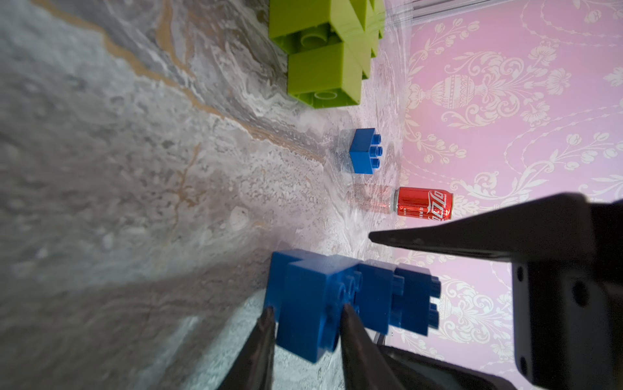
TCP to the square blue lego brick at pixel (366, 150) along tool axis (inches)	5
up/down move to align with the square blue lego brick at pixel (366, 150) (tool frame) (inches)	1 up
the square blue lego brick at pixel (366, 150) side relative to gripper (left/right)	right
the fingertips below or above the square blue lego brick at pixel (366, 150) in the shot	below
